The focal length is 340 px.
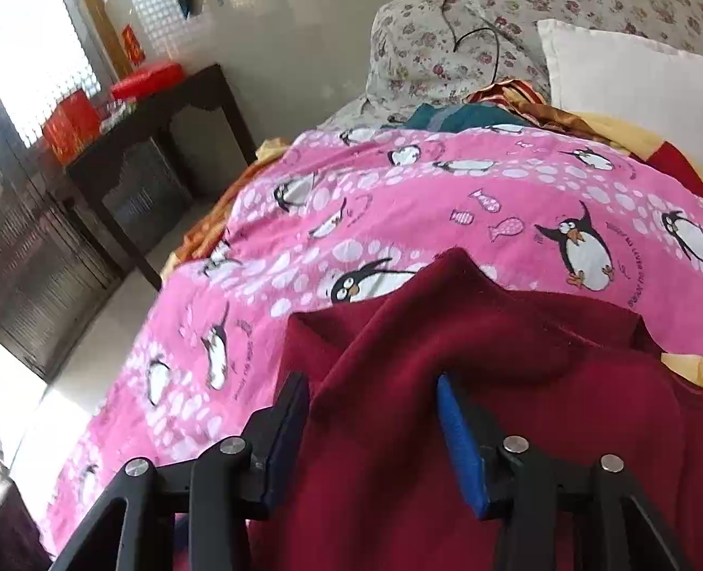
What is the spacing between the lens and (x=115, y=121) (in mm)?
962

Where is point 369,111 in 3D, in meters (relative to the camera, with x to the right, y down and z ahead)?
(0.037, -0.386, 0.674)

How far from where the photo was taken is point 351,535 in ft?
0.31

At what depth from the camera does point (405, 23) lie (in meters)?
0.54

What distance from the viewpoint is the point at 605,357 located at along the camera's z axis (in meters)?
0.11

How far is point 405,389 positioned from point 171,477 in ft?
0.27

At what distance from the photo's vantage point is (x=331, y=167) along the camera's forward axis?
34.6cm

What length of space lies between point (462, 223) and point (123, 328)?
1.81 metres

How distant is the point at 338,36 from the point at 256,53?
405mm

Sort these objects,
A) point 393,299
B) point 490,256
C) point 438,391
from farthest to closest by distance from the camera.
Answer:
point 490,256 → point 393,299 → point 438,391

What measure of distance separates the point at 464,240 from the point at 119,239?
1.29 m

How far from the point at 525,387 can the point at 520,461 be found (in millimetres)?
55

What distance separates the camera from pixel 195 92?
117.4 cm

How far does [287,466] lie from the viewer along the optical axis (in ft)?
0.27

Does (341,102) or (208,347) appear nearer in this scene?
(208,347)

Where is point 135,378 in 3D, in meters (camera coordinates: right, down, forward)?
(-0.229, 0.095, 0.291)

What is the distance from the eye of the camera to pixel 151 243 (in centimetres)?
188.0

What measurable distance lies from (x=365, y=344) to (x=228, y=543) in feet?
0.29

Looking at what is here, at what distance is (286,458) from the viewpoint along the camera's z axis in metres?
0.08

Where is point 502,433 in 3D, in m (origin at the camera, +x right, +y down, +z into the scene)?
(0.040, 0.039, 0.076)

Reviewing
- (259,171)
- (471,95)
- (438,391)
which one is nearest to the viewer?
(438,391)

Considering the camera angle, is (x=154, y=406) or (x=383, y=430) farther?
(x=154, y=406)

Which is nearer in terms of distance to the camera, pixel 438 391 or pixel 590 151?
pixel 438 391
